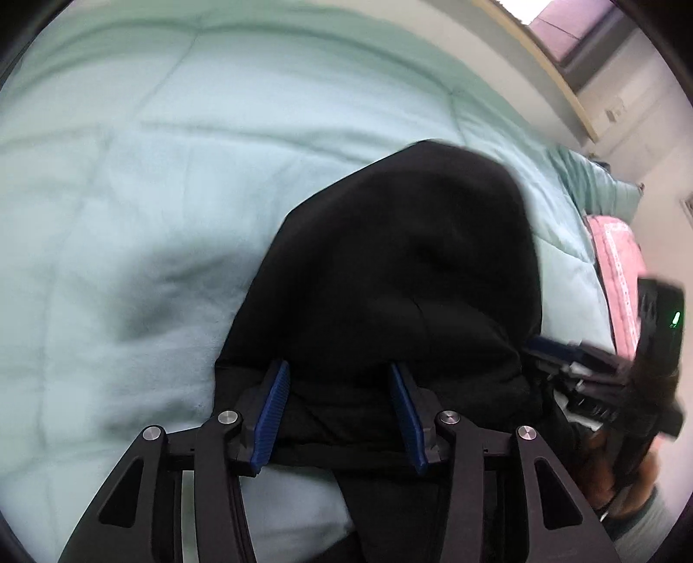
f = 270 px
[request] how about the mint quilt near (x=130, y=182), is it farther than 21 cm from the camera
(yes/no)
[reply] No.
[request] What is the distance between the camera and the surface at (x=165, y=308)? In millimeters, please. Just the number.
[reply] 105
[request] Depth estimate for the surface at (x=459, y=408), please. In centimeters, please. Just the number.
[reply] 11.5
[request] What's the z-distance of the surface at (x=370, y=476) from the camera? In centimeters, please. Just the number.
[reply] 11.3
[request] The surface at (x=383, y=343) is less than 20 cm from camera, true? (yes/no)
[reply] Yes.
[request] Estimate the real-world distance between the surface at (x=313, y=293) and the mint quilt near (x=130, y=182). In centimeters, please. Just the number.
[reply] 13.4
